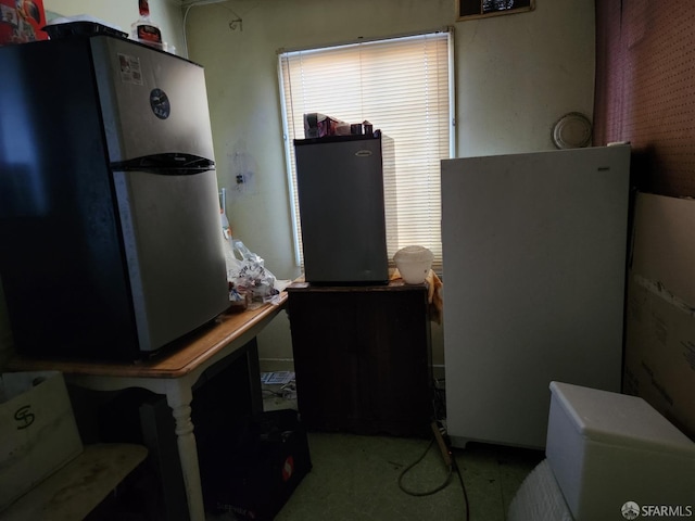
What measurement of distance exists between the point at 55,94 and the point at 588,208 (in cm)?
196

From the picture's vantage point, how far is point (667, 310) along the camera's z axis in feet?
4.52

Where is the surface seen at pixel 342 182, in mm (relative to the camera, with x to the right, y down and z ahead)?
(-24, -383, 2027)

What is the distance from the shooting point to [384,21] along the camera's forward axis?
2.45 meters

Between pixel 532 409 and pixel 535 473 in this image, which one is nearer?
pixel 535 473

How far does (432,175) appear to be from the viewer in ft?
8.39

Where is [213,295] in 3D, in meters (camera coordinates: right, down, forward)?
(-0.55, 0.14, 1.68)

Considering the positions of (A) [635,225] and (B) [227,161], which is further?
(B) [227,161]

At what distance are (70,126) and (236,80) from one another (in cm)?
162

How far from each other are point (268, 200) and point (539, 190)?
5.67 ft

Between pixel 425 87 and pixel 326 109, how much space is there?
623 mm

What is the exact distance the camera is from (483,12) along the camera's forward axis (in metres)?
2.33

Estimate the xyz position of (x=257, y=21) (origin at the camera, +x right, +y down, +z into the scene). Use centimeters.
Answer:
(-57, -151, 260)

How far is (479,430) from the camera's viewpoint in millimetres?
1956

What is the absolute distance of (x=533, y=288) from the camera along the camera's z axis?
1796mm

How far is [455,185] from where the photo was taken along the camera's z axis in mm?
1815

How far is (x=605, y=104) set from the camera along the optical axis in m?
2.08

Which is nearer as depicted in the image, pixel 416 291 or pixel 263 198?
pixel 416 291

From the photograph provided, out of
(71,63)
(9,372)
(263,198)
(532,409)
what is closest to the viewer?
(71,63)

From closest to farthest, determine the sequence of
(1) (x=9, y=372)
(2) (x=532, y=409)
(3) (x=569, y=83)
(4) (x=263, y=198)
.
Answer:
1. (1) (x=9, y=372)
2. (2) (x=532, y=409)
3. (3) (x=569, y=83)
4. (4) (x=263, y=198)

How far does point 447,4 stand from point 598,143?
115 cm

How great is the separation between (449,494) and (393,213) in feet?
4.86

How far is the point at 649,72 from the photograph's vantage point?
1561 mm
